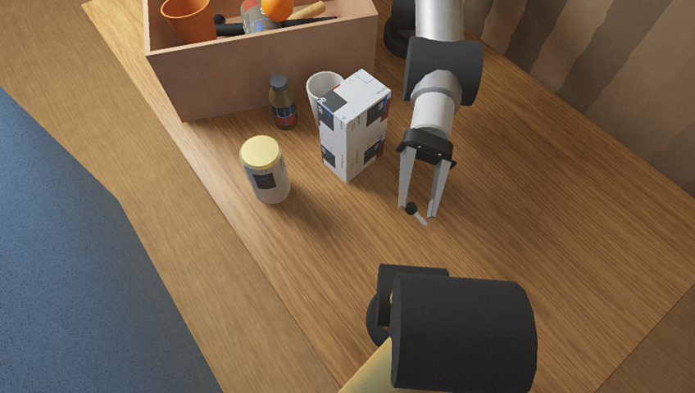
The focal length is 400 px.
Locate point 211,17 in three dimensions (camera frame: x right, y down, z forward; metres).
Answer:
(-0.258, -0.338, 0.755)

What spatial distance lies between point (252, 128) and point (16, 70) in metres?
1.77

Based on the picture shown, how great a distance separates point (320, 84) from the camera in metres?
0.75

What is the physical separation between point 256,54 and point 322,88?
0.13 m

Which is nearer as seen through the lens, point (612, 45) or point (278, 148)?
point (278, 148)

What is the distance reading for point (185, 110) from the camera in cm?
77.7

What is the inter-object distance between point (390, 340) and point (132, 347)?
0.67 meters

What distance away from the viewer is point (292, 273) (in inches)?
25.73

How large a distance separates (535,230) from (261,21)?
0.63 meters

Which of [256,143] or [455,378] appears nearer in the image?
[455,378]

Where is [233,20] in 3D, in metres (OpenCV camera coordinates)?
(-0.271, -0.417, 0.950)

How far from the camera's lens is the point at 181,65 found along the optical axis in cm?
68.8

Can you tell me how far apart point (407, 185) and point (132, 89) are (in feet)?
5.53

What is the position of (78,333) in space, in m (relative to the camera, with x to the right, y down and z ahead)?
(-0.404, 0.206, 0.600)

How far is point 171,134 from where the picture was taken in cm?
78.9

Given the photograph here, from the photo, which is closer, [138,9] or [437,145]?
[437,145]

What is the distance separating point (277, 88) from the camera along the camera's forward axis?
703 millimetres

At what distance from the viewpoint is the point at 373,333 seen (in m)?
0.58

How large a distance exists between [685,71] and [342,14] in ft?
2.21

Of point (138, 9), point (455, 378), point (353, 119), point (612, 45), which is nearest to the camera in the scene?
point (455, 378)

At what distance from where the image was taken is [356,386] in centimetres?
31.1

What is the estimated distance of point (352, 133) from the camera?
0.62 meters

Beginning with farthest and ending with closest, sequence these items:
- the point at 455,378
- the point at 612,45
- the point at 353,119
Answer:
the point at 612,45 > the point at 353,119 > the point at 455,378
